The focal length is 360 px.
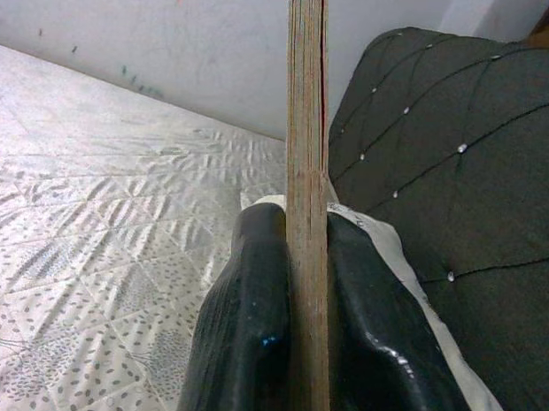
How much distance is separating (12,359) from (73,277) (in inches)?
5.76

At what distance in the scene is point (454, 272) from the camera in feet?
2.022

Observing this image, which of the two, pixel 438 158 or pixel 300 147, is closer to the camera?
pixel 300 147

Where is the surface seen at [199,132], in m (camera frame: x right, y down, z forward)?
(-0.260, -0.256, 1.259)

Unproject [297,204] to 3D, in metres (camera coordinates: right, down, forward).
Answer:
(0.005, 0.000, 0.077)

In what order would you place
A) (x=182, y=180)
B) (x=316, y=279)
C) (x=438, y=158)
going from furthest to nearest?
1. (x=182, y=180)
2. (x=438, y=158)
3. (x=316, y=279)

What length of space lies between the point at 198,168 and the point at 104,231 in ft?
1.324

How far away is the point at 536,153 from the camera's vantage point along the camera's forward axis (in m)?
0.540

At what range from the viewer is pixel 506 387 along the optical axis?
473mm

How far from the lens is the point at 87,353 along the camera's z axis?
1.524 ft

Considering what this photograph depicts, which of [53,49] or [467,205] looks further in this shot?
[53,49]

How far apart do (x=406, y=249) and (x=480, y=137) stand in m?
0.260

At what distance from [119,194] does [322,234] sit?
0.791 metres

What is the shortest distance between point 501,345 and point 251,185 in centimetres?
72.1

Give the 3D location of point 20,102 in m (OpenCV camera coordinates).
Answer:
(-0.691, -0.283, 0.983)

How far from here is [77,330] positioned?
1.601ft

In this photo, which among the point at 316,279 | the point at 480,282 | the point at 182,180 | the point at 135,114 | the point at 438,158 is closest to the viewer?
the point at 316,279

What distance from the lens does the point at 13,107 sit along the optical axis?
945 mm

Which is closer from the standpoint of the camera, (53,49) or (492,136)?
(492,136)

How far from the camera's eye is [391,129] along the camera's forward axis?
97.1 cm

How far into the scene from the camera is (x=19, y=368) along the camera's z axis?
0.423 metres

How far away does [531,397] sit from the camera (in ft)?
1.451

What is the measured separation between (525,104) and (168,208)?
709 mm
